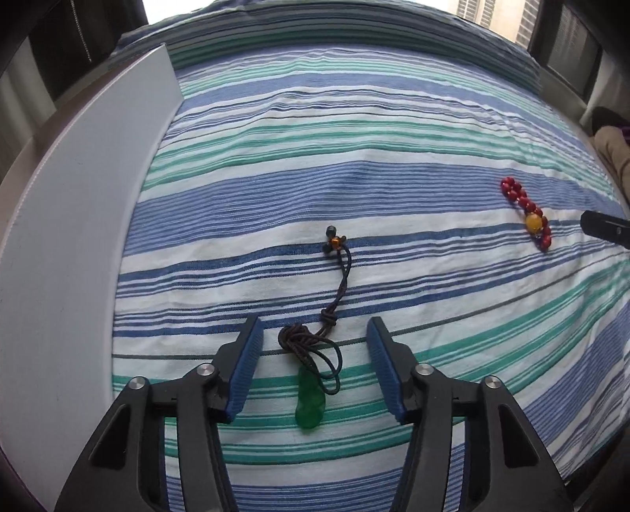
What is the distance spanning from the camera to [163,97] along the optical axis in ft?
0.630

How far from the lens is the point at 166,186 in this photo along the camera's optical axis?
0.554 feet

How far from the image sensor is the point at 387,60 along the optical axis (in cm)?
29.7

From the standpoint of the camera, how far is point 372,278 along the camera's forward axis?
0.132 metres

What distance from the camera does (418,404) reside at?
0.063 m

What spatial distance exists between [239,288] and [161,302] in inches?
2.09

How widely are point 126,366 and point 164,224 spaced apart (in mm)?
103

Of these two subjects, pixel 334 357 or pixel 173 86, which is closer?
pixel 334 357

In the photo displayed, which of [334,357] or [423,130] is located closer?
[334,357]

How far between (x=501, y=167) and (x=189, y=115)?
13.67 inches

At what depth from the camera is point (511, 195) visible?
15.8 centimetres

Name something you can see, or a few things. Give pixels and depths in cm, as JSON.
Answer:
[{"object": "green pendant", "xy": [310, 402], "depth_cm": 10.0}, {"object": "striped bed", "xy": [354, 189], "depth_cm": 15.9}]

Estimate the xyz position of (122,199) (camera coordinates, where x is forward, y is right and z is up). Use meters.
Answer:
(0.143, -0.149, 0.047)

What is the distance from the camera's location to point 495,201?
0.158m

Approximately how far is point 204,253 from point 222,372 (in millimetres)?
87

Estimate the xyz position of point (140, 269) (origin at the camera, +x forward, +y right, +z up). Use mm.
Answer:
(136, -118, -7)

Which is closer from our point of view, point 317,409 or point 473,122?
point 317,409

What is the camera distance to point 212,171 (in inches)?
6.80
